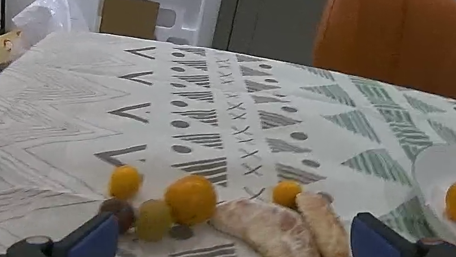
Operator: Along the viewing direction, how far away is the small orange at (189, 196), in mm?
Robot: 288 mm
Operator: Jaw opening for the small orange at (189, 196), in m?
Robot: 0.034 m
